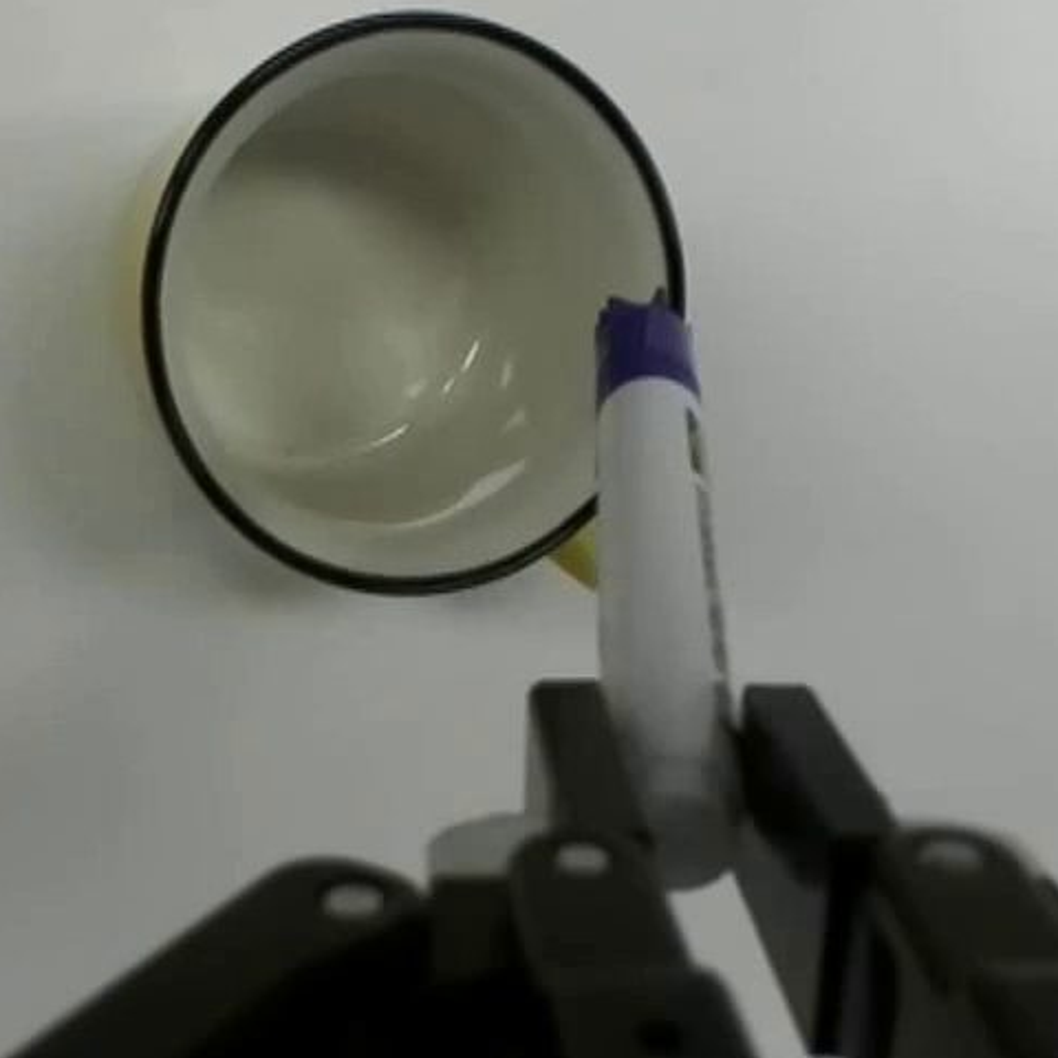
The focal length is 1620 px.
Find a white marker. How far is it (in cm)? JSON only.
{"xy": [662, 622], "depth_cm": 18.2}
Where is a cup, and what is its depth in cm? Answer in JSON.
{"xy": [408, 219], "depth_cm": 34.6}
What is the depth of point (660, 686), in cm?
17.5
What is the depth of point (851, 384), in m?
0.395
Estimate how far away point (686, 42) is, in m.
0.363
